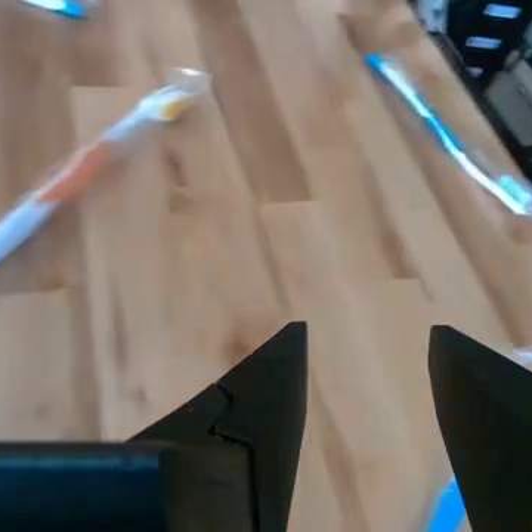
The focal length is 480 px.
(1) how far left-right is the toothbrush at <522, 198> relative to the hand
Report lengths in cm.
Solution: right by 12.6 cm
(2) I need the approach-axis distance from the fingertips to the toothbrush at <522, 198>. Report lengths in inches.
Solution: 9.3 in
